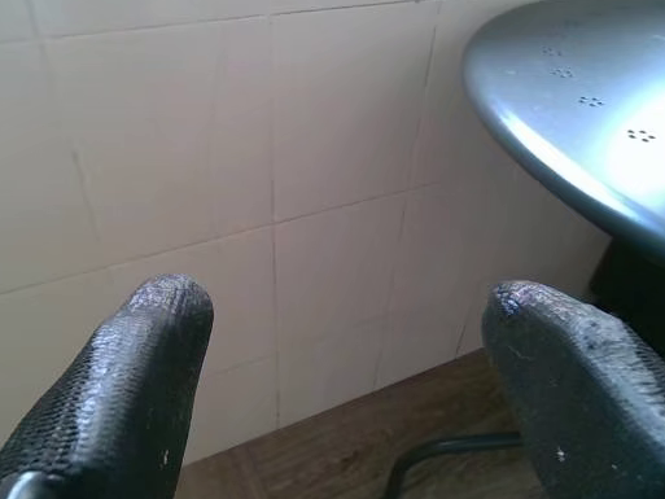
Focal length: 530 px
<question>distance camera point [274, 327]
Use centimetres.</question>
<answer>73.9cm</answer>
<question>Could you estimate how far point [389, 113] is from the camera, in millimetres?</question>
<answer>577mm</answer>
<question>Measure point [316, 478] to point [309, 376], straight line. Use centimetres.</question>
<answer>15.9cm</answer>
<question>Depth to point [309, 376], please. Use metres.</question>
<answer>0.859m</answer>
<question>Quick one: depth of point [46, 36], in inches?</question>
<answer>15.1in</answer>
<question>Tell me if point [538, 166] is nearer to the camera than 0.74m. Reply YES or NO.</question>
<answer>YES</answer>
